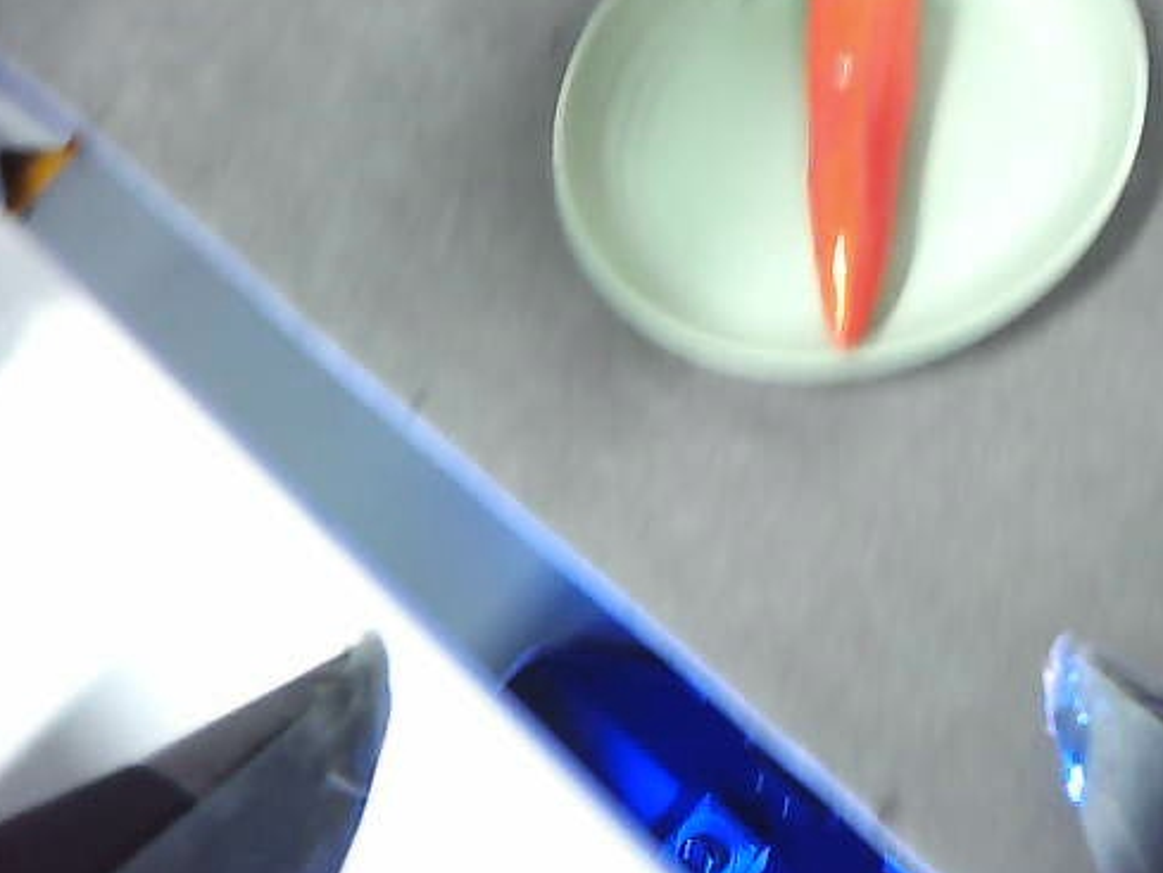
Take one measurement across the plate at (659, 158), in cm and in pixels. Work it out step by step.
True size: about 19.7 cm
Opposite edges: (552, 139), (1140, 139)
Size in pixels = 1140 - 552 = 588 px
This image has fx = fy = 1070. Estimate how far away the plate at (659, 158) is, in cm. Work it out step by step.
Depth = focal length * true size / size in pixels = 1070 * 19.7 / 588 = 35.8 cm
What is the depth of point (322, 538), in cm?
38.3
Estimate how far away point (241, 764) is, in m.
0.096
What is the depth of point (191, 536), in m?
0.390
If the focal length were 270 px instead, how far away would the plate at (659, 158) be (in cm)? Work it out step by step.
Depth = focal length * true size / size in pixels = 270 * 19.7 / 588 = 9.0 cm
